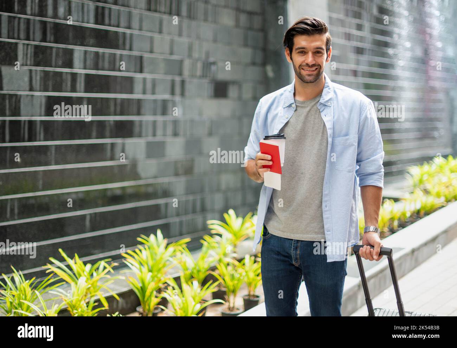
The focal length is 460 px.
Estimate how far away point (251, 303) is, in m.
4.074
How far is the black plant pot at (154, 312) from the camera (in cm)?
398.9
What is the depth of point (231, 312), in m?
4.000
